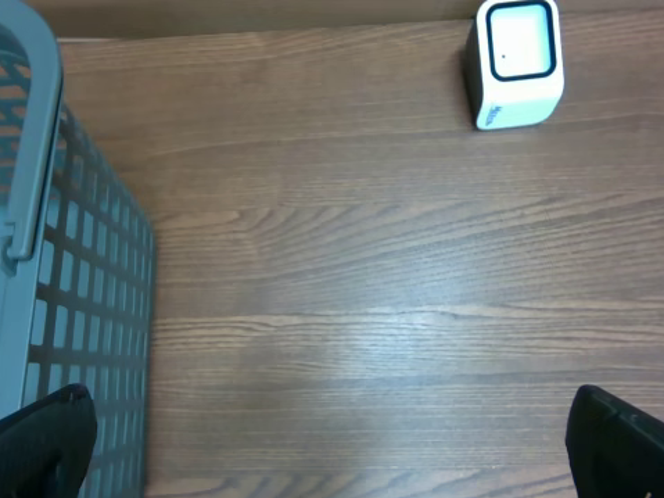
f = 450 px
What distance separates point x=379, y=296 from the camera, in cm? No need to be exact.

49 cm

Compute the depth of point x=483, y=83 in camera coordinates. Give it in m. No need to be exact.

0.49 m

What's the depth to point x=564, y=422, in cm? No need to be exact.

45 cm

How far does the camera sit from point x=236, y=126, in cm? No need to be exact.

56 cm

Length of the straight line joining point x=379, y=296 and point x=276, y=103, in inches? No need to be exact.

11 in

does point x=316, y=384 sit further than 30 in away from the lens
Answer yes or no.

No

